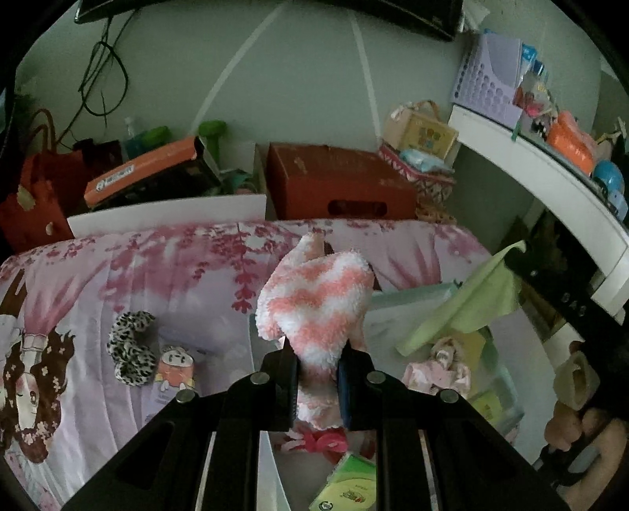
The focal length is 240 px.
Question: i need the depth for the spot at <256, 102>
Answer: 498 mm

Question: So how far away from us is the spot at <144, 120> in this picture?
Answer: 417 mm

Question: which is nearer, the spot at <427, 124> or the spot at <227, 211>
Answer: the spot at <227, 211>

